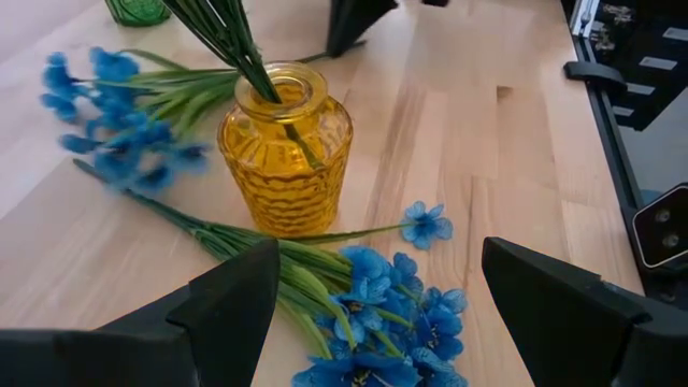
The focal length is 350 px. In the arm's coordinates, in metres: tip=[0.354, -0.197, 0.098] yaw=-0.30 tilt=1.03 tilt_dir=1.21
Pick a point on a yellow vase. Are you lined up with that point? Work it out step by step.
Yellow vase: at (285, 140)
Where the gripper would land if lowered vertically: (354, 326)
Offset right in the image ≈ -0.038 m
Offset up in the image ≈ 0.077 m
Image right, in the arm's axes = (cos(yaw), sin(yaw)) = (cos(-0.30), sin(-0.30)) = (0.955, -0.296)
Image up, in the arm's axes = (-sin(yaw), cos(yaw)) = (0.296, 0.955)
Move = offset right * image right + offset up * image up = -0.038 * (0.955, -0.296) + 0.077 * (0.296, 0.955) = (-0.013, 0.085) m
Target = tip + move = (0.354, -0.197) + (-0.013, 0.085) = (0.341, -0.112) m
Length of the move = sqrt((-0.013)^2 + 0.085^2) = 0.086 m
Lined up (within 0.02 m)? 0.086 >= 0.02, so no
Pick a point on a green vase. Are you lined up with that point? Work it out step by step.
Green vase: at (137, 15)
Where the gripper would land if lowered vertically: (354, 326)
Offset right in the image ≈ -0.232 m
Offset up in the image ≈ 0.337 m
Image right, in the arm's axes = (cos(yaw), sin(yaw)) = (cos(-0.30), sin(-0.30)) = (0.955, -0.296)
Image up, in the arm's axes = (-sin(yaw), cos(yaw)) = (0.296, 0.955)
Move = offset right * image right + offset up * image up = -0.232 * (0.955, -0.296) + 0.337 * (0.296, 0.955) = (-0.122, 0.391) m
Target = tip + move = (0.354, -0.197) + (-0.122, 0.391) = (0.232, 0.194) m
Length of the move = sqrt((-0.122)^2 + 0.391^2) = 0.410 m
Lined up (within 0.02 m)? 0.410 >= 0.02, so no
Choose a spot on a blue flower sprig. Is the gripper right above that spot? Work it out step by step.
Blue flower sprig: at (132, 144)
Where the gripper would land if lowered vertically: (354, 326)
Offset right in the image ≈ -0.161 m
Offset up in the image ≈ 0.137 m
Image right, in the arm's axes = (cos(yaw), sin(yaw)) = (cos(-0.30), sin(-0.30)) = (0.955, -0.296)
Image up, in the arm's axes = (-sin(yaw), cos(yaw)) = (0.296, 0.955)
Move = offset right * image right + offset up * image up = -0.161 * (0.955, -0.296) + 0.137 * (0.296, 0.955) = (-0.113, 0.178) m
Target = tip + move = (0.354, -0.197) + (-0.113, 0.178) = (0.241, -0.019) m
Length of the move = sqrt((-0.113)^2 + 0.178^2) = 0.211 m
Lined up (within 0.02 m)? 0.211 >= 0.02, so no
